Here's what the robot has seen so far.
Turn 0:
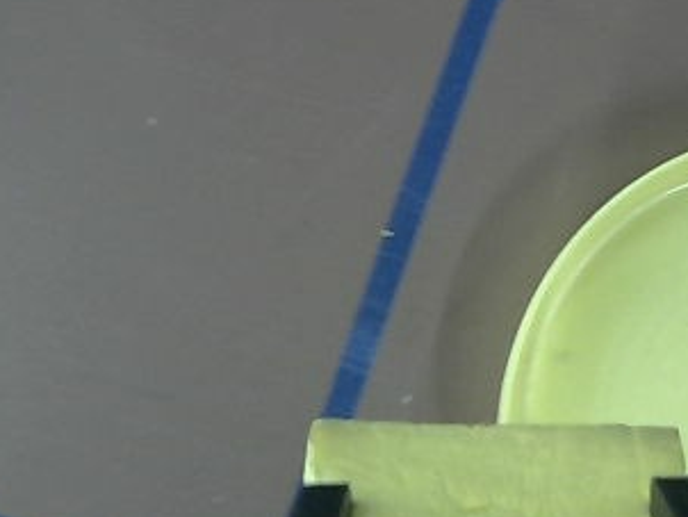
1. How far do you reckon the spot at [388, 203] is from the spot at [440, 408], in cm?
Estimated: 6.8 centimetres.
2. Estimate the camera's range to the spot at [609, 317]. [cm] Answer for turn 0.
Estimated at 33.9 centimetres.
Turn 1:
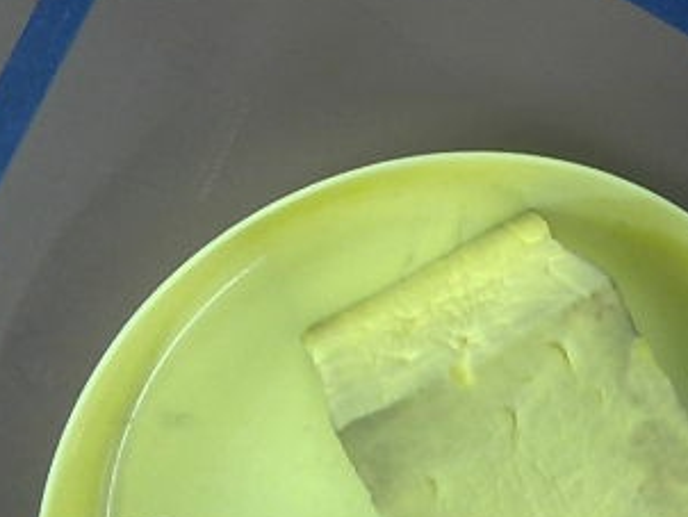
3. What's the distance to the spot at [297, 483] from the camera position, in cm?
Looks like 25.4 centimetres.
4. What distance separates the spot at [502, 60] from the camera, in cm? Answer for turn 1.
It's about 24.0 centimetres away.
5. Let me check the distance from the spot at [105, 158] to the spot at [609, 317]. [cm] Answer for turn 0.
Around 16.5 centimetres, point to point.
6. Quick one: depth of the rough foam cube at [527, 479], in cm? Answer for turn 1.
Around 19.7 centimetres.
